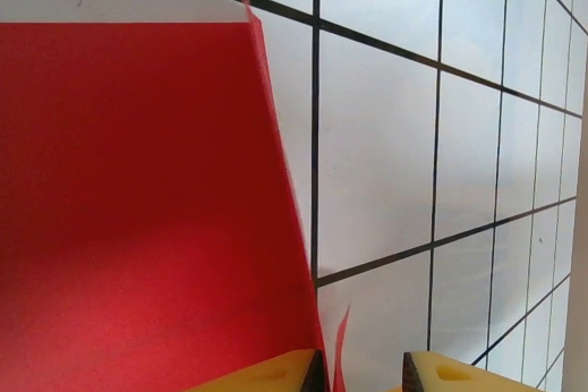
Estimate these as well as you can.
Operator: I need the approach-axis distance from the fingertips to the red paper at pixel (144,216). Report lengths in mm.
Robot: 36 mm.
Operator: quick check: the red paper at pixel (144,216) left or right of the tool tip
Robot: Left.
